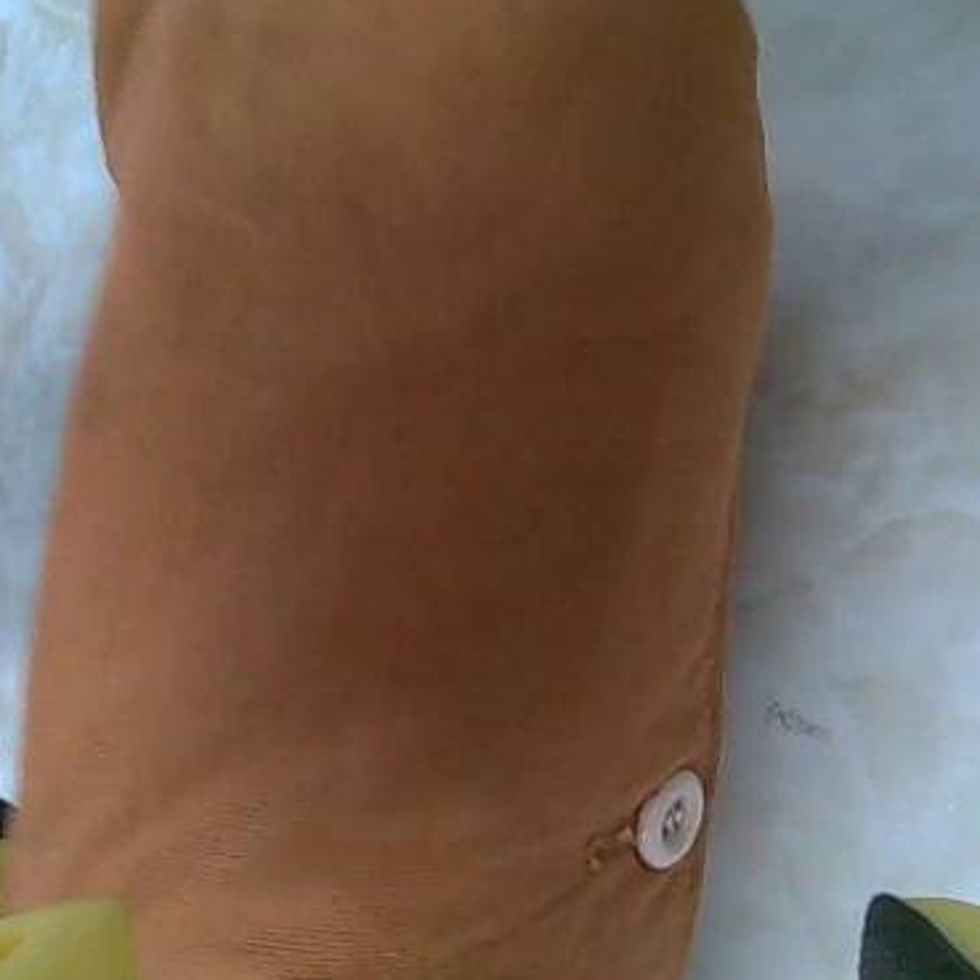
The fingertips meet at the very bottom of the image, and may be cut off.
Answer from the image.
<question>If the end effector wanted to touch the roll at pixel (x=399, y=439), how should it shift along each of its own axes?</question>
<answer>Left by 0.5 in, then up by 1.3 in, then forward by 1.8 in.</answer>
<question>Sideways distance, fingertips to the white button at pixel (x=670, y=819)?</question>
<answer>Right by 0.9 in.</answer>
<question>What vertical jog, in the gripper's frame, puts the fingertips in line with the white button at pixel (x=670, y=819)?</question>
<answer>Down by 1.1 in.</answer>
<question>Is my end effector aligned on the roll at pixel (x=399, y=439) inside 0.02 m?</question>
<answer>No.</answer>
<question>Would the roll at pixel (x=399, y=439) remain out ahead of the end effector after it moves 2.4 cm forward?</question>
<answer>Yes.</answer>
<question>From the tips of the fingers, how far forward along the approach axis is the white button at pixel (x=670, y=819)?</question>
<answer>2.0 in.</answer>
